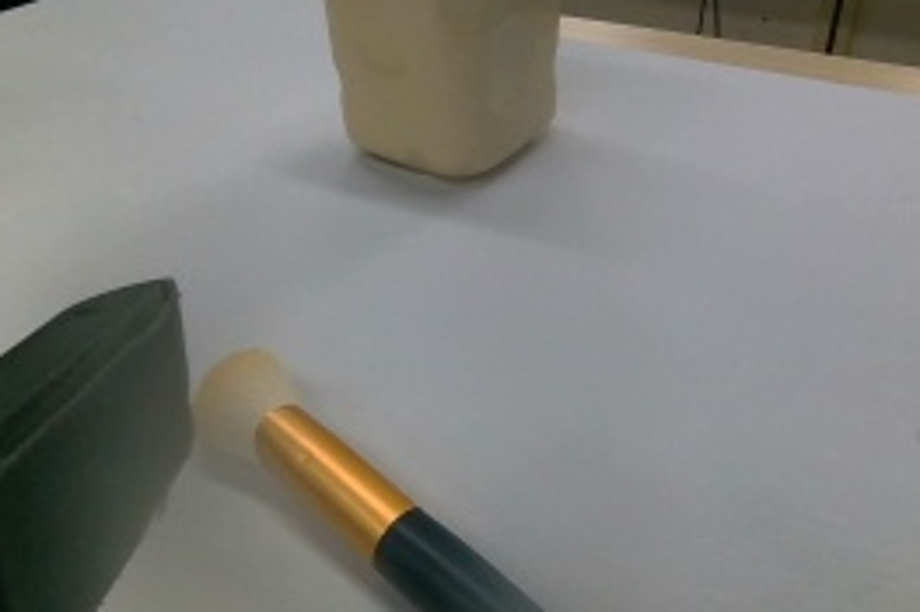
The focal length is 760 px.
Not the length, the width: how wide is the gold ferrule @ (x=344, y=487) in millimeters?
14 mm
The gold ferrule @ (x=344, y=487) — depth in millimeters?
177 mm
